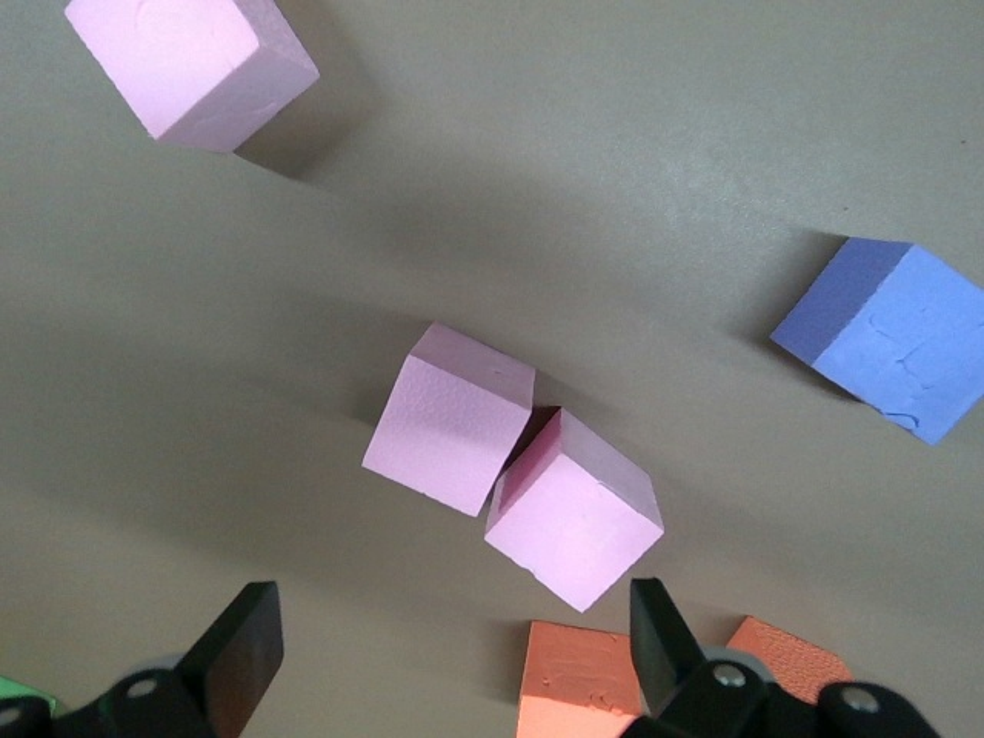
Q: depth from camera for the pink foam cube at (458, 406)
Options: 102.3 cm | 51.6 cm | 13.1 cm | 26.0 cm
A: 26.0 cm
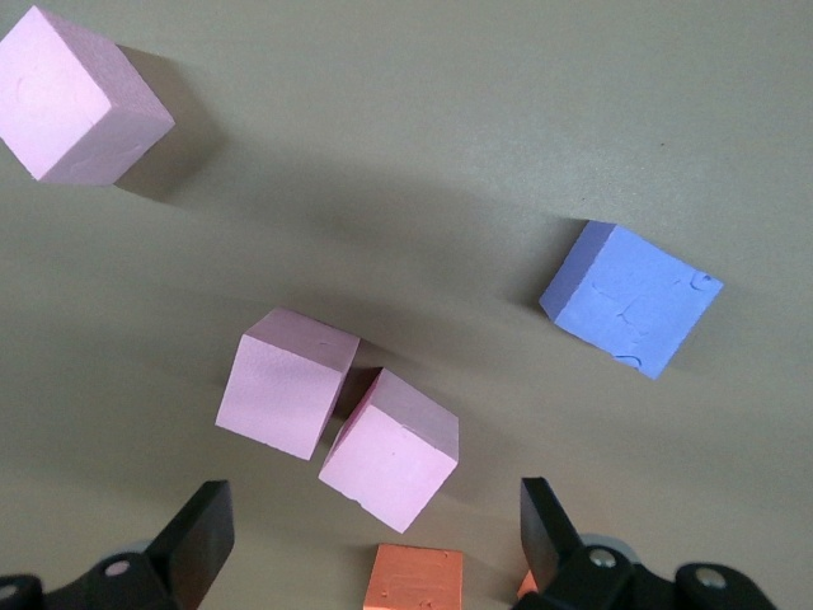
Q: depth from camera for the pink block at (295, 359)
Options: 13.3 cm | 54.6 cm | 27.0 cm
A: 27.0 cm
